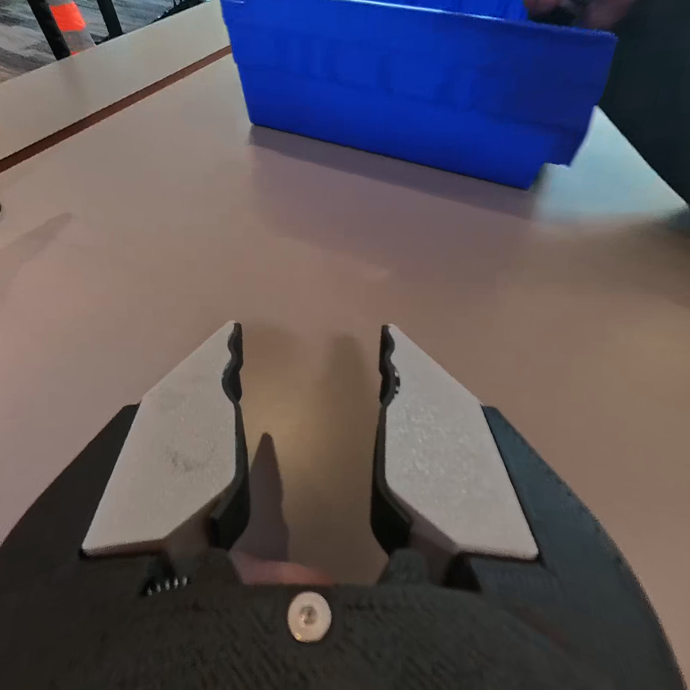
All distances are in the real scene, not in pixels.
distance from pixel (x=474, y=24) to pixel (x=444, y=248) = 13.4 centimetres
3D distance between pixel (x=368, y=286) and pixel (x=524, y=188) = 17.0 centimetres
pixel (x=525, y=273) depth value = 26.1 centimetres
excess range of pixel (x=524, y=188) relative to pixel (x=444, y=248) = 4.5 centimetres
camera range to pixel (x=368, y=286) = 24.7 centimetres
